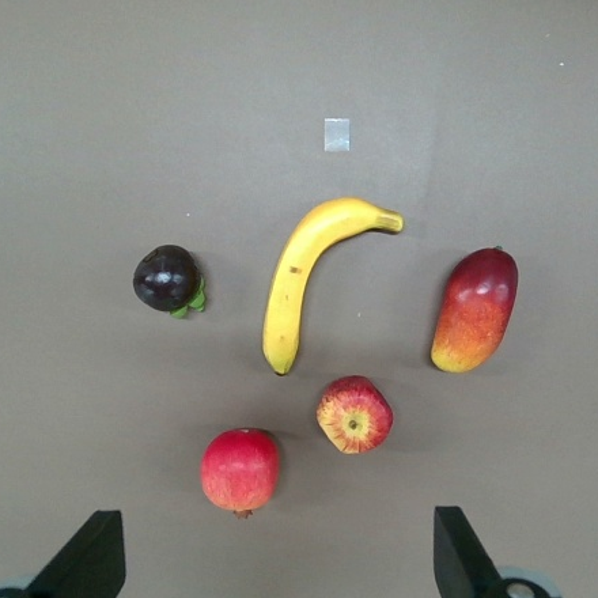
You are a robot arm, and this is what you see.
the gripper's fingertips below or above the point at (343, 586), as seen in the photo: above
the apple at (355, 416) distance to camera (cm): 47.9
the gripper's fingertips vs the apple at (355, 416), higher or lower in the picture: lower
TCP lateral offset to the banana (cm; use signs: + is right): 2.6
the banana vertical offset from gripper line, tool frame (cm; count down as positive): -12.5
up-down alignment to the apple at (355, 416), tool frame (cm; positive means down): 5.2
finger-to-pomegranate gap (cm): 33.5
